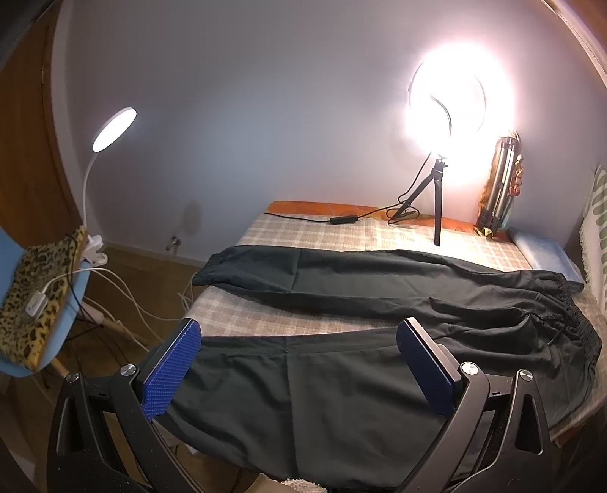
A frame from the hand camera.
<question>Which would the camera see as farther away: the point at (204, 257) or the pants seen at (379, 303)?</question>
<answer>That would be the point at (204, 257).</answer>
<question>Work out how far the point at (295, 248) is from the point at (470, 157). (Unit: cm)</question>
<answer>About 51.3 centimeters.</answer>
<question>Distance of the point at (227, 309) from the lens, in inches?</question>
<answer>Close to 13.1 inches.</answer>
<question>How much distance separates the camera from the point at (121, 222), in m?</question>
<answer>It's 0.889 meters away.</answer>
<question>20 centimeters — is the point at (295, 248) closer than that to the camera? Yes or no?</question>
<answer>no</answer>
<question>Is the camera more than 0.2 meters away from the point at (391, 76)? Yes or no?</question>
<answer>yes</answer>
